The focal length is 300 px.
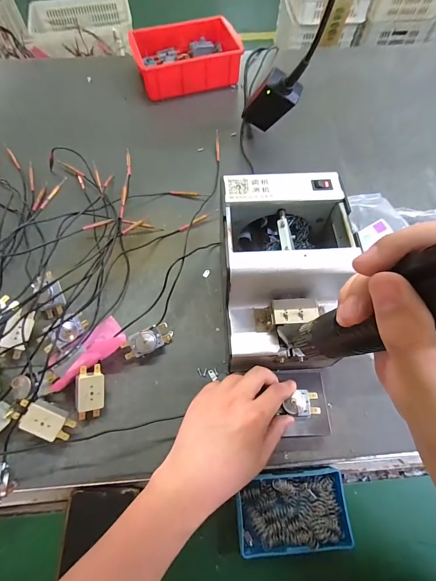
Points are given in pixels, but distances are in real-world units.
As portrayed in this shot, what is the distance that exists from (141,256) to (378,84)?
605 millimetres

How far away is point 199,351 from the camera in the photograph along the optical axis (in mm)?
387

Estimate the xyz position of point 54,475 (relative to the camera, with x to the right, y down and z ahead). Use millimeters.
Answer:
(-175, 198, 325)

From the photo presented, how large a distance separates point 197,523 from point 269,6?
201.5 centimetres

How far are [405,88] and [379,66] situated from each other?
0.08m

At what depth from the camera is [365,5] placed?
1.42 meters

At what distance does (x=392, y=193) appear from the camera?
49.6cm

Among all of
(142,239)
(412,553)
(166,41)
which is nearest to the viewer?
(412,553)

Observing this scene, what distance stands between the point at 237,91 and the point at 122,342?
0.55m

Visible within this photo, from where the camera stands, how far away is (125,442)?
1.115ft

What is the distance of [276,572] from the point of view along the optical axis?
318 millimetres

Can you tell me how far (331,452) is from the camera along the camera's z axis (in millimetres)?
338

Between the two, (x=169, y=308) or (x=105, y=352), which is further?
(x=169, y=308)

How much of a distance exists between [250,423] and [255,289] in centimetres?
13.2

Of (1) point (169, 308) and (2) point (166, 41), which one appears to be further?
(2) point (166, 41)

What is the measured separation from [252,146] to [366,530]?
57.2cm

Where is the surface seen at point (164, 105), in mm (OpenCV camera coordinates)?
(-108, -375, 615)

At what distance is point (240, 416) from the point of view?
0.882 feet

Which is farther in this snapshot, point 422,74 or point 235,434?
point 422,74

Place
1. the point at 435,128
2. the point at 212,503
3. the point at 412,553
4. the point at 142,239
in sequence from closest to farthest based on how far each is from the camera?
the point at 212,503
the point at 412,553
the point at 142,239
the point at 435,128

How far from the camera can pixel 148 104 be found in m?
0.61

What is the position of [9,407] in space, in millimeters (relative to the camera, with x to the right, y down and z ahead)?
(-231, 129, 336)

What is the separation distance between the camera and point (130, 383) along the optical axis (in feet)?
1.20
